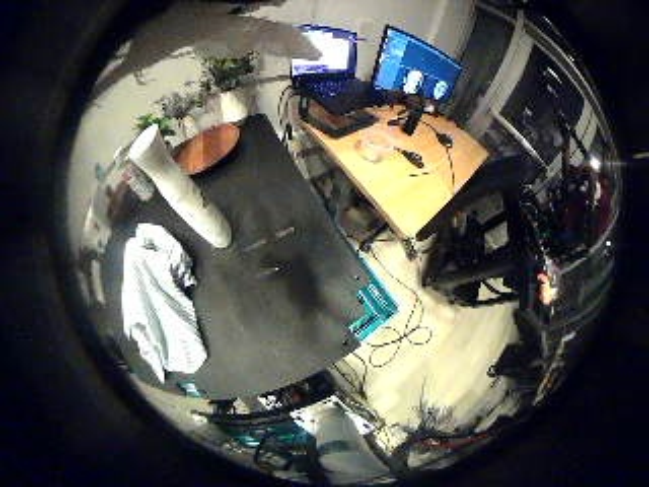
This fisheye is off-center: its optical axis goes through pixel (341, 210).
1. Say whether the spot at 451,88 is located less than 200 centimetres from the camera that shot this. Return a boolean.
true
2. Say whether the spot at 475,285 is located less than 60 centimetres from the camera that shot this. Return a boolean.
false
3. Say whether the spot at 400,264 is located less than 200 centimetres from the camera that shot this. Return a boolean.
true
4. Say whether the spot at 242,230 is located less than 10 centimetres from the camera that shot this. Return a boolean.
false
